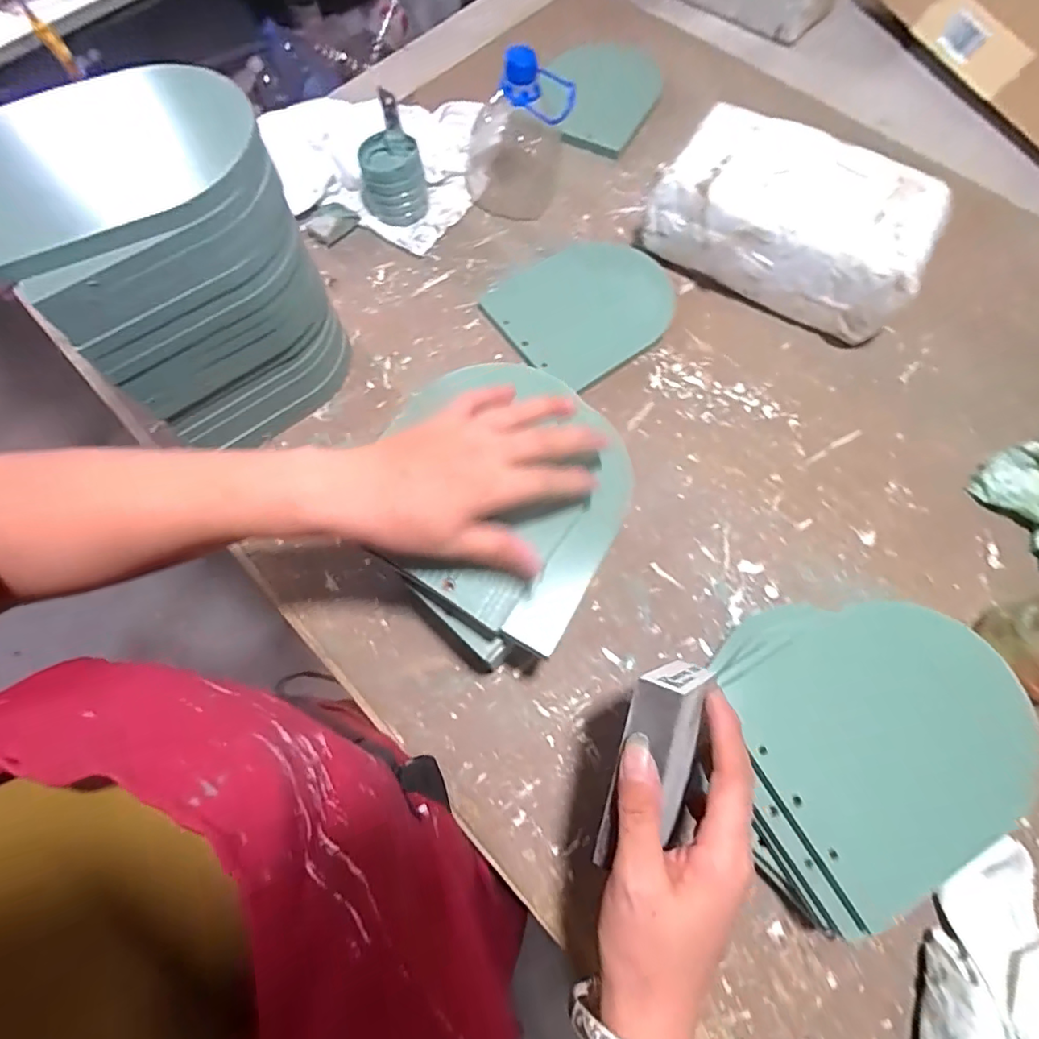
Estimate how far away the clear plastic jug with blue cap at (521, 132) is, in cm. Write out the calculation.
Opposite edges: (533, 49), (492, 215)
Real size ≈ 17.9 cm
Size in the image = √((533 − 492)² + (215 − 49)²) = 171 px
Focal length ≈ 540 px
Depth = focal length × real size / size in the image = 540 × 17.9 / 171 = 56.5 cm
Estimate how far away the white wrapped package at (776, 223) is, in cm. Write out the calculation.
Opposite edges: (663, 168), (923, 278)
Real size ≈ 26.9 cm
Size in the image = √((923 − 663)² + (278 − 168)²) = 282 px
Depth = focal length × real size / size in the image = 540 × 26.9 / 282 = 51.5 cm
